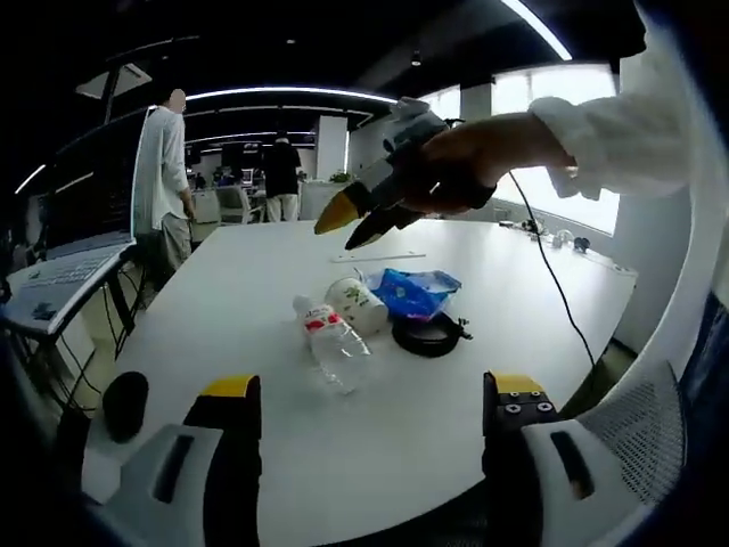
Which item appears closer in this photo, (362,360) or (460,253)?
(362,360)

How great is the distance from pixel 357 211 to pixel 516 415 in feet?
0.687

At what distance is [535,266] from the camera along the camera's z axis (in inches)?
29.09

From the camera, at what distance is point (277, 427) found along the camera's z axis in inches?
7.47

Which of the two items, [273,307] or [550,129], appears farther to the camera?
[273,307]

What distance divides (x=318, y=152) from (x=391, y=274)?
5.847 m

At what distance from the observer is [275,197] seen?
264.2 centimetres

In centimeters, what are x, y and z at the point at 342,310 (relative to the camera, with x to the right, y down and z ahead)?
(-4.4, 5.9, 35.5)

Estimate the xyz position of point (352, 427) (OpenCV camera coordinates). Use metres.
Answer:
(-0.019, 0.158, 0.204)

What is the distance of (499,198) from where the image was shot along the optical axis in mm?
2540

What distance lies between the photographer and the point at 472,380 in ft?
0.884

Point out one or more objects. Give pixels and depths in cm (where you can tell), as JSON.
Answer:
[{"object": "blue packet", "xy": [411, 292], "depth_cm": 40.7}, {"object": "paper cup", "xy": [355, 305], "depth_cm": 34.2}, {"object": "black ring", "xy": [427, 336]}, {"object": "bottle", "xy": [330, 348], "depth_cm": 26.2}, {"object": "white table", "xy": [228, 331], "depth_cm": 32.2}]

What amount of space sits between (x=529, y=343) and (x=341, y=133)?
627.3 cm

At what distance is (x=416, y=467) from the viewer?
0.529 ft

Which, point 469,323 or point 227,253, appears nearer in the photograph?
point 469,323

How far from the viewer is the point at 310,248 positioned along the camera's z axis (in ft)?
2.380

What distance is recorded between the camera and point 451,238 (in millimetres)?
987

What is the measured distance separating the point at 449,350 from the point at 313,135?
659.8 centimetres
